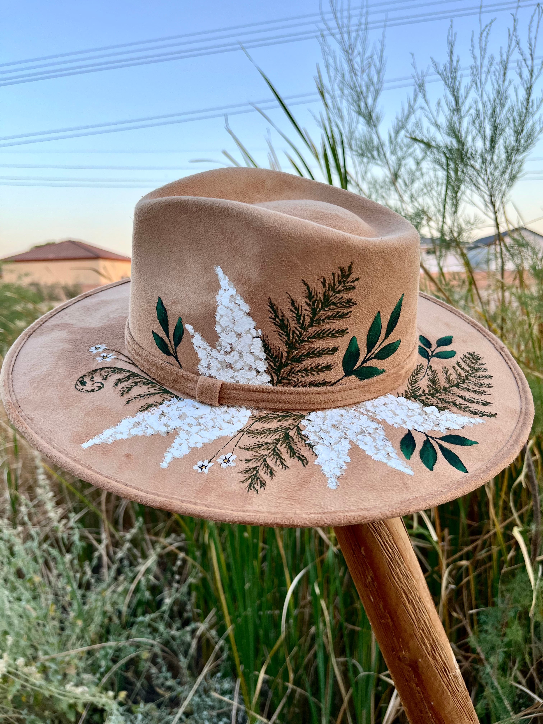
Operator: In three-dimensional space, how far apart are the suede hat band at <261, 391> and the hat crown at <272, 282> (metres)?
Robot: 0.070 m
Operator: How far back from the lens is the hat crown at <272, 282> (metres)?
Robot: 0.367 m
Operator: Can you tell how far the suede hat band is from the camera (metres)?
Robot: 0.382 m
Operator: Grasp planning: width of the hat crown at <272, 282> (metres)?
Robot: 0.184 m
